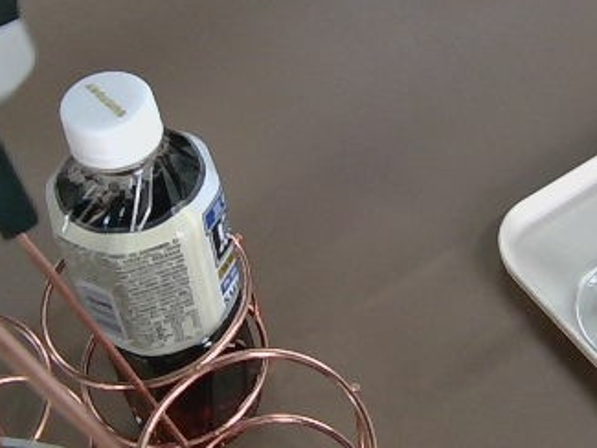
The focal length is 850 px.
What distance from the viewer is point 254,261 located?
49.1 centimetres

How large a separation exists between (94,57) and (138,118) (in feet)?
1.159

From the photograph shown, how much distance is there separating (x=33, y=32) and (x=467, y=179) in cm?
34.3

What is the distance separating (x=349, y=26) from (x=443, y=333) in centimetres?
24.9

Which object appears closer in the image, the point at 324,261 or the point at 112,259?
the point at 112,259

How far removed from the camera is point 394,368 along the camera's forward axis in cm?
44.3

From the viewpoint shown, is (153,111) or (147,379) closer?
(153,111)

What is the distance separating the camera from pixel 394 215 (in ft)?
1.633

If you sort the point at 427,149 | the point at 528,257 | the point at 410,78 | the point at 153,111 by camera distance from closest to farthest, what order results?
the point at 153,111 < the point at 528,257 < the point at 427,149 < the point at 410,78

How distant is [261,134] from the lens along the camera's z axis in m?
0.546

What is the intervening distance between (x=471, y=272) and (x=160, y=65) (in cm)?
26.8

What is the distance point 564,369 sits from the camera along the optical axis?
43.0cm

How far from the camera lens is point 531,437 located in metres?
0.413

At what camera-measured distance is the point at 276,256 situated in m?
0.492

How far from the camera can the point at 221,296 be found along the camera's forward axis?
0.338 metres

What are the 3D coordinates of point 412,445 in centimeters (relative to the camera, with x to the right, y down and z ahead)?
(5.6, 10.8, 41.9)

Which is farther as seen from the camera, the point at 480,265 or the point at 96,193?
the point at 480,265

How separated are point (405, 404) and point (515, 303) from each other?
0.083m

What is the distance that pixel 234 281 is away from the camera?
1.137ft

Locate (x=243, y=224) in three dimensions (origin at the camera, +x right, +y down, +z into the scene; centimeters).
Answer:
(-3.3, 0.0, 50.8)

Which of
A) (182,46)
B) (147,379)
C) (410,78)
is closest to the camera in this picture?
(147,379)

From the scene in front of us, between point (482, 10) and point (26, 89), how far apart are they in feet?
1.063

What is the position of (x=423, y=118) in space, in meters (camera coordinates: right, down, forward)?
(0.080, -0.068, 0.538)
